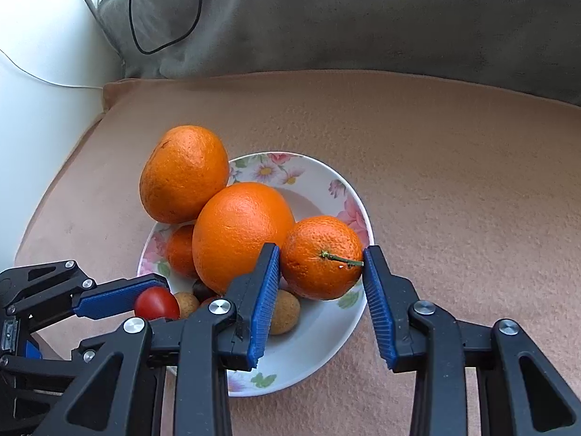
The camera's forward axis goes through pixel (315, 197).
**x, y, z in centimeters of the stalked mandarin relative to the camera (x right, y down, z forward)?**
(0.0, 3.2, 10.9)

